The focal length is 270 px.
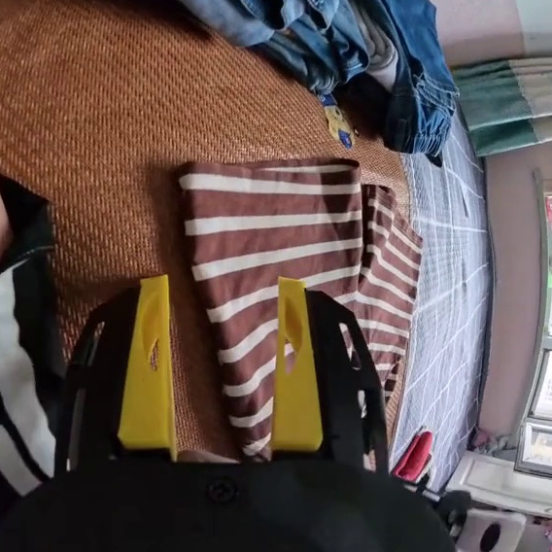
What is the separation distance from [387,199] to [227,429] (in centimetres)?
47.5

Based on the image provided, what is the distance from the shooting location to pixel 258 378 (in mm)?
291

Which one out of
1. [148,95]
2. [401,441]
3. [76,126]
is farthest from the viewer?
[401,441]

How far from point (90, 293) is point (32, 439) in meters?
0.132

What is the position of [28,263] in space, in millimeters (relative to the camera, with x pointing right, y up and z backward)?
(-164, 9, -133)

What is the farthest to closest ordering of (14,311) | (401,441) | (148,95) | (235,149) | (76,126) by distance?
(401,441) > (235,149) > (148,95) > (76,126) > (14,311)

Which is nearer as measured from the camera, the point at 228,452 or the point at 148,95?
the point at 148,95

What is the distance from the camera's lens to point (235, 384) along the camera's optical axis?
10.70 inches

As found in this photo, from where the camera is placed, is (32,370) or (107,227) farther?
(107,227)

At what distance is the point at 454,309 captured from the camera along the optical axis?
108.7 cm

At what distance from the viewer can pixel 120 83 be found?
194 mm

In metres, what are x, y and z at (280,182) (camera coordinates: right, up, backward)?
(0.008, 0.117, -0.331)

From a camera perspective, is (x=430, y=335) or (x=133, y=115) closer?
(x=133, y=115)

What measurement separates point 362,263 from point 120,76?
0.428 m

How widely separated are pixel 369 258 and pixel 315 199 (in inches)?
5.86

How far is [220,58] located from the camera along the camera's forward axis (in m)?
0.269

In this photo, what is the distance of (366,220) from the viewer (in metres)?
0.462

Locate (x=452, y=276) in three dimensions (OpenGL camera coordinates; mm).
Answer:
(734, -1, -1020)

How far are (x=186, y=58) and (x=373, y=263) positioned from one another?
0.410 meters

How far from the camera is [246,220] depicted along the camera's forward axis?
0.292m

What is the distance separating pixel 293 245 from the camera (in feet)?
1.143

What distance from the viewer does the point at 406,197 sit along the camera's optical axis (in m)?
0.626

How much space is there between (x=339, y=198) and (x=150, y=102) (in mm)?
288
